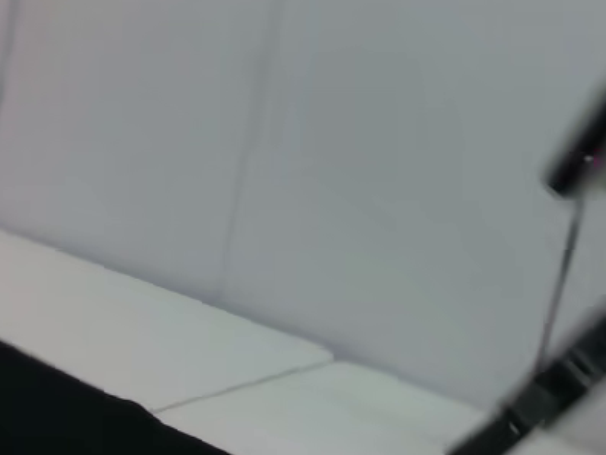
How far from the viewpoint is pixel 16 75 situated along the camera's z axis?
1192 millimetres

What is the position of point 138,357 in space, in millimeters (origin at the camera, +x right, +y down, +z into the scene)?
(-145, 115, 822)

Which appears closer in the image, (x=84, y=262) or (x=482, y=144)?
(x=482, y=144)

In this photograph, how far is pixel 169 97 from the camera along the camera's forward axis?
1.09 meters

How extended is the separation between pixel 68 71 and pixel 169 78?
150mm

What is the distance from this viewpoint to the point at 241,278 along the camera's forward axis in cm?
105.6

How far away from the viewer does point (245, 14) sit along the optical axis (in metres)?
1.04

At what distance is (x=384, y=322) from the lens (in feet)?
3.20

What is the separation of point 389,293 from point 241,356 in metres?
0.18

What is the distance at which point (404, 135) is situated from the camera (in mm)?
958

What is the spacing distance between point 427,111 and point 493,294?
19.6 cm

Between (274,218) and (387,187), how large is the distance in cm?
13.9

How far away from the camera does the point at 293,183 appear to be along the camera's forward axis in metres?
1.02

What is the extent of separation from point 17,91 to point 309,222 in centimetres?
44.6

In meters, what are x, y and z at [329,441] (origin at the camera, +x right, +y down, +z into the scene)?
(0.021, 0.169, 0.733)

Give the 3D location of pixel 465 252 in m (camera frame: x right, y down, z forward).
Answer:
(0.163, 0.025, 0.933)

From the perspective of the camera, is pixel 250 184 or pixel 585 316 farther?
pixel 250 184

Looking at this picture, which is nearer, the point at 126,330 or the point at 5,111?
the point at 126,330

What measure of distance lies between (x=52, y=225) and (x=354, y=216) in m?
0.42

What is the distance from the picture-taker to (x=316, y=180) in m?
1.01

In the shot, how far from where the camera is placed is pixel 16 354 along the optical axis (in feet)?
2.43
